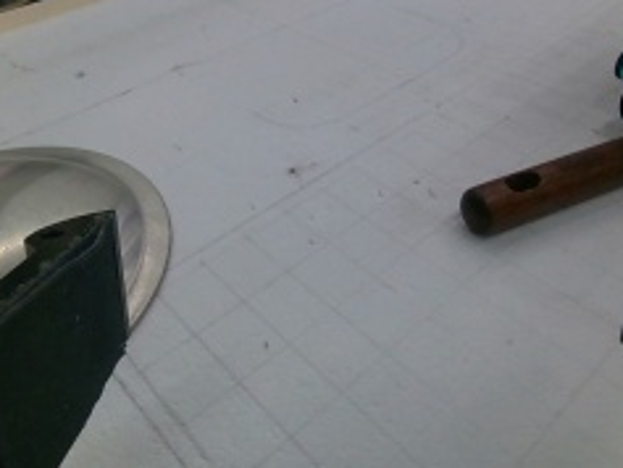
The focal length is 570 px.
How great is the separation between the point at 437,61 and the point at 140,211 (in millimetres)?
190

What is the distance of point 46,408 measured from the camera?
7.3cm

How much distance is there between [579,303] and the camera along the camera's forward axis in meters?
0.192

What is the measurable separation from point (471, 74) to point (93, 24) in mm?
248

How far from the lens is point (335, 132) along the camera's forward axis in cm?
27.1

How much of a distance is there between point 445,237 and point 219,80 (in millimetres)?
164

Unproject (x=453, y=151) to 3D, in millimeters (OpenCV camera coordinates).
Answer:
(64, -38, 257)

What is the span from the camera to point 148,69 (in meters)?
0.324

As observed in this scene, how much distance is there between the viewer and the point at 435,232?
0.718 feet

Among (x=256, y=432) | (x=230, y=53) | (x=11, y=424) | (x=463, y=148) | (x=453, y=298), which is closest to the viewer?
(x=11, y=424)

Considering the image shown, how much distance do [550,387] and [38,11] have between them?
400 millimetres

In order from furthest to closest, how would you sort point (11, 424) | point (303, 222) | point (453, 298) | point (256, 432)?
1. point (303, 222)
2. point (453, 298)
3. point (256, 432)
4. point (11, 424)

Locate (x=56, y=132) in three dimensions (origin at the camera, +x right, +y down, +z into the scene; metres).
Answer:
(-0.126, -0.050, 0.280)

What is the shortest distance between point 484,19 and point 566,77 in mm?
83

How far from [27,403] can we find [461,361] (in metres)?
0.136

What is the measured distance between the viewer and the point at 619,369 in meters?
0.173

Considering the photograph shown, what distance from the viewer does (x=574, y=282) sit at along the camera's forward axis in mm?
198

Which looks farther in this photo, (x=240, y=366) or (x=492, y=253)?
(x=492, y=253)

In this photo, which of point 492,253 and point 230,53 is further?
point 230,53

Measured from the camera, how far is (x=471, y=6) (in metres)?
0.378

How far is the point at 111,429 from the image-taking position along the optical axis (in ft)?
0.541

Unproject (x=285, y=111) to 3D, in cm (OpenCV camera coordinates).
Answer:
(-1.3, -6.2, 28.6)

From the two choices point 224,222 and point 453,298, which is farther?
point 224,222
